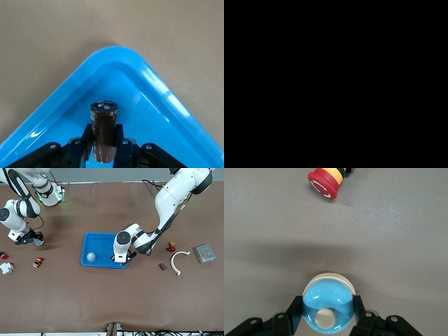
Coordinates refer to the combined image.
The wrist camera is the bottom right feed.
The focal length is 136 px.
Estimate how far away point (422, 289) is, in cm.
18.6
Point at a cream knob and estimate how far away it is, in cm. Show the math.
Location: (327, 309)
Endpoints: (315, 318), (335, 318)
Size in pixels = 335 - 315 = 20 px
True size ≈ 1.9 cm
Depth = focal length * true size / size in pixels = 136 * 1.9 / 20 = 12.9 cm
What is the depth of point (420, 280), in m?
0.184
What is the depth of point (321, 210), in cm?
17.5
